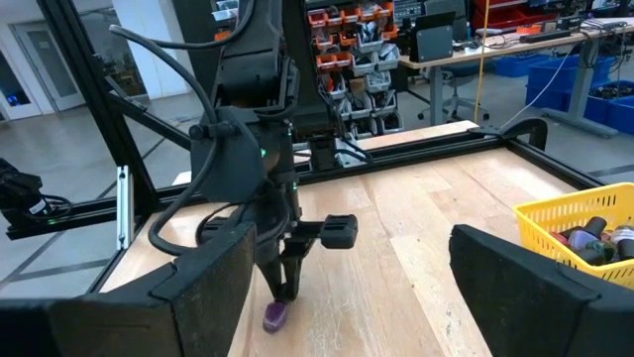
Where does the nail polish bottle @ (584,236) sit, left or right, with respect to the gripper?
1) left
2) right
2) right

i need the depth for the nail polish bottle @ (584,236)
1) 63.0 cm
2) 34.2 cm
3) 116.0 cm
2) 34.2 cm

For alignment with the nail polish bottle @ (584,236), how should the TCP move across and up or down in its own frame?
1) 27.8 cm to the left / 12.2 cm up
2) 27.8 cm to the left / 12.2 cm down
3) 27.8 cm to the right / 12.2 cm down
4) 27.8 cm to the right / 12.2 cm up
3) 27.8 cm to the right / 12.2 cm down

